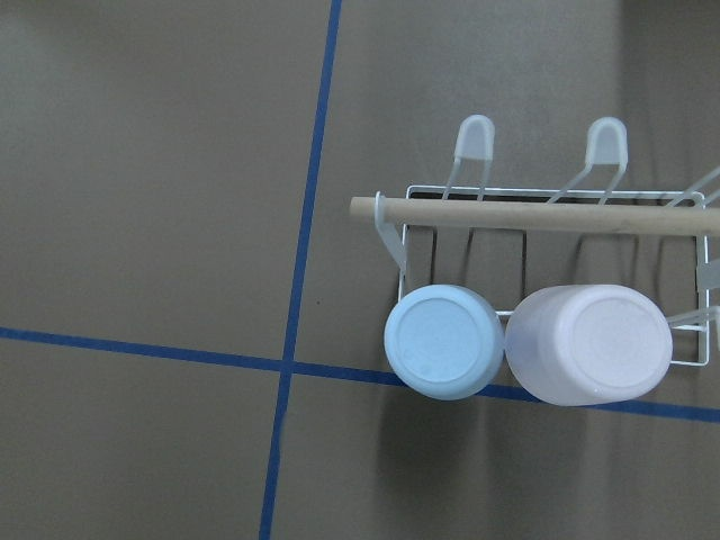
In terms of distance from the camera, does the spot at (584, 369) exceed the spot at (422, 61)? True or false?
False.

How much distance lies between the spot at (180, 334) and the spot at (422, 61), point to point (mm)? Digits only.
328

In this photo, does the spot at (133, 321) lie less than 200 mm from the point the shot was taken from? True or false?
False.

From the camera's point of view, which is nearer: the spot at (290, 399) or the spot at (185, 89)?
spot at (290, 399)

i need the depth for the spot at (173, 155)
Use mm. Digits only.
499

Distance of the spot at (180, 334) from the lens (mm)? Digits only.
466

